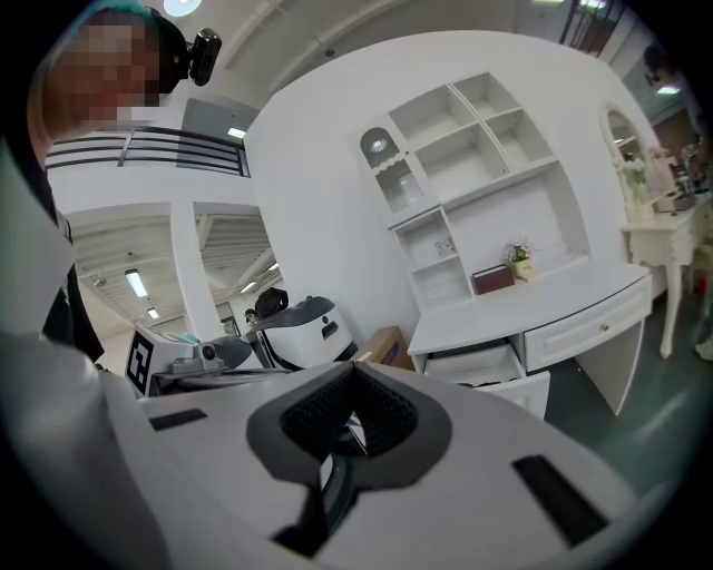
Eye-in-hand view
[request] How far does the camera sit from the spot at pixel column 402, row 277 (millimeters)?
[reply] The camera is 1144 millimeters from the spot at pixel column 402, row 277.
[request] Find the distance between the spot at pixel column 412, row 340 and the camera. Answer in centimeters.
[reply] It's roughly 66.0 centimeters from the lens.
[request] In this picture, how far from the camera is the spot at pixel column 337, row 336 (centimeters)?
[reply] 111.2 centimeters or so.
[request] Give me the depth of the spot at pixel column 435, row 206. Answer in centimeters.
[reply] I'd estimate 74.5 centimeters.
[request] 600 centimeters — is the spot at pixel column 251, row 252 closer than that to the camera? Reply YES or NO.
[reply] YES
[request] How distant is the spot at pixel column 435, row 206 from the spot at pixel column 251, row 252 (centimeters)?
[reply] It's about 389.3 centimeters.
